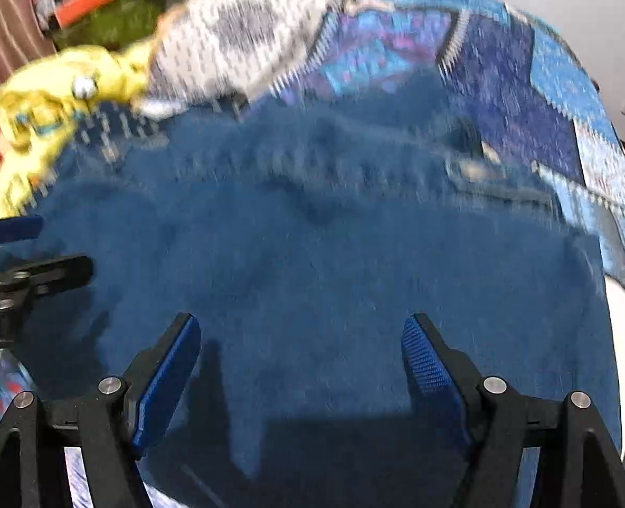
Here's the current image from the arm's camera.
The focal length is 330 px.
The spot at pixel (x=424, y=160) is how far from the camera? Report lengths in centimetres.

Approx. 18.3 cm.

For the spot at pixel (x=144, y=254) and the spot at pixel (x=153, y=375), which is farther from the camera?

The spot at pixel (x=144, y=254).

what depth is the spot at pixel (x=453, y=291) at
Report lengths in centimetres.

Approx. 14.8 cm.

nearer the camera? the spot at pixel (x=428, y=334) or the spot at pixel (x=373, y=168)

The spot at pixel (x=428, y=334).

Length of the straight line joining the spot at pixel (x=42, y=245) and the spot at pixel (x=424, y=160)? Report lengths in centimetres.

Approx. 30.5 cm.

please estimate depth for the spot at pixel (x=42, y=245)
Report lengths in centimetres.

Approx. 21.0 cm.

how far is the spot at pixel (x=453, y=291) from the spot at pixel (x=428, y=334) in real life
Report lengths in centimetres.

Approx. 5.9 cm.

